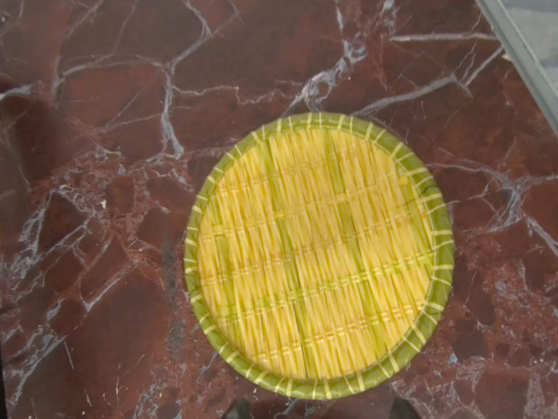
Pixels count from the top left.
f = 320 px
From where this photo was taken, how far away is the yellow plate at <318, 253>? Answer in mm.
232 millimetres.
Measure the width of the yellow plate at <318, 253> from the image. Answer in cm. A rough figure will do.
That'd be about 18 centimetres.
